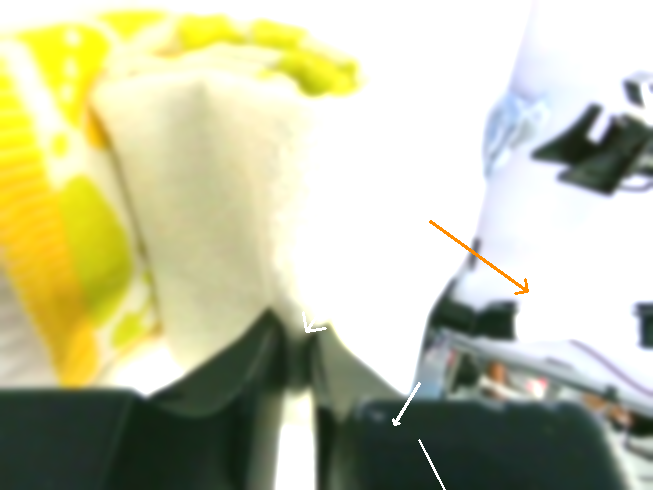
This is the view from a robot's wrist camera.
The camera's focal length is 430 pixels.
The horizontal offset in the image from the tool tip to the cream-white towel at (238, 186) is 1.7 cm left.
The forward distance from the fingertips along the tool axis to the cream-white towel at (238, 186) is 1.7 cm.
